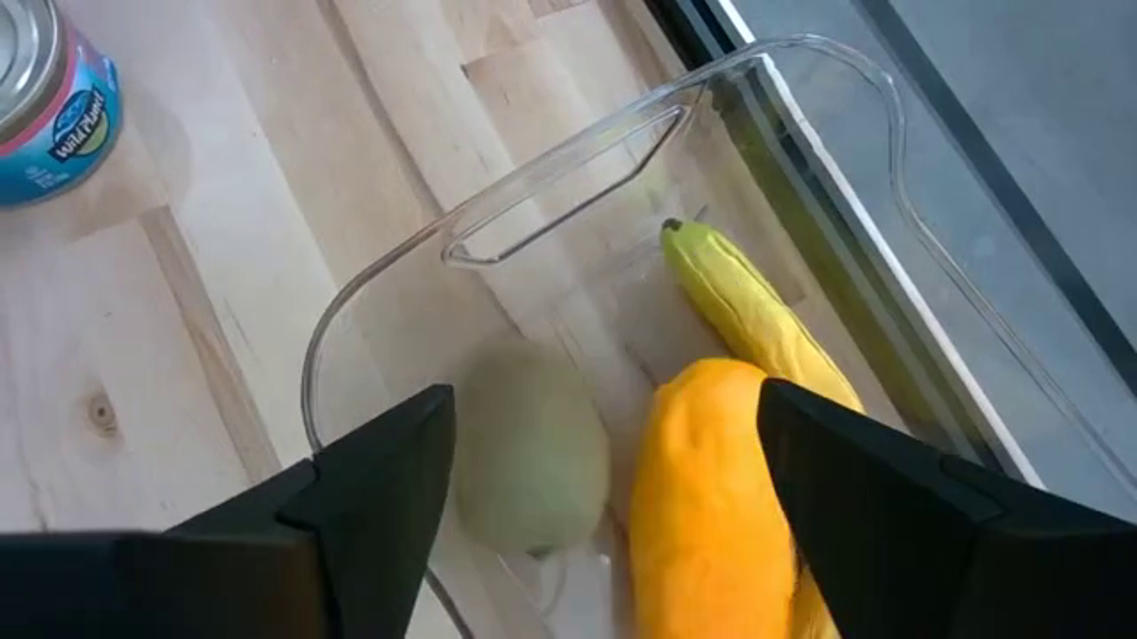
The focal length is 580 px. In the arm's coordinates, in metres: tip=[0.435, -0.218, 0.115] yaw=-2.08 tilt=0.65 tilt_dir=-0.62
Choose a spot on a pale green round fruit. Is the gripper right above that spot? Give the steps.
Pale green round fruit: at (535, 465)
Going straight down, the gripper lands at: (566, 448)
Gap right in the image: about -0.012 m
Gap up in the image: about -0.007 m
Image right, in the arm's axes = (cos(yaw), sin(yaw)) = (cos(-2.08), sin(-2.08)) = (-0.487, -0.873)
Image up, in the arm's axes = (-sin(yaw), cos(yaw)) = (0.873, -0.487)
Move = gap right * image right + gap up * image up = -0.012 * (-0.487, -0.873) + (-0.007) * (0.873, -0.487) = (0.000, 0.014) m
New position = tip + move = (0.435, -0.218) + (0.000, 0.014) = (0.435, -0.204) m
Length of the move = sqrt(0.000^2 + 0.014^2) = 0.014 m
Lined up (within 0.02 m)? 0.014 < 0.02, so yes
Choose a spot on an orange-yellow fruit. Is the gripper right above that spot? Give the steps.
Orange-yellow fruit: at (711, 480)
Going straight down, the gripper lands at: (566, 448)
Gap right in the image: about 0.040 m
Gap up in the image: about -0.012 m
Image right, in the arm's axes = (cos(yaw), sin(yaw)) = (cos(-2.08), sin(-2.08)) = (-0.487, -0.873)
Image up, in the arm's axes = (-sin(yaw), cos(yaw)) = (0.873, -0.487)
Move = gap right * image right + gap up * image up = 0.040 * (-0.487, -0.873) + (-0.012) * (0.873, -0.487) = (-0.030, -0.029) m
New position = tip + move = (0.435, -0.218) + (-0.030, -0.029) = (0.405, -0.247) m
Length of the move = sqrt((-0.030)^2 + (-0.029)^2) = 0.042 m
Lined up (within 0.02 m)? 0.042 >= 0.02, so no
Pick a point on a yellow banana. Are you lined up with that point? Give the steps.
Yellow banana: at (747, 302)
Going straight down, the gripper lands at: (566, 448)
Gap right in the image: about 0.061 m
Gap up in the image: about 0.050 m
Image right, in the arm's axes = (cos(yaw), sin(yaw)) = (cos(-2.08), sin(-2.08)) = (-0.487, -0.873)
Image up, in the arm's axes = (-sin(yaw), cos(yaw)) = (0.873, -0.487)
Move = gap right * image right + gap up * image up = 0.061 * (-0.487, -0.873) + 0.050 * (0.873, -0.487) = (0.014, -0.078) m
New position = tip + move = (0.435, -0.218) + (0.014, -0.078) = (0.449, -0.296) m
Length of the move = sqrt(0.014^2 + (-0.078)^2) = 0.079 m
Lined up (within 0.02 m)? 0.079 >= 0.02, so no
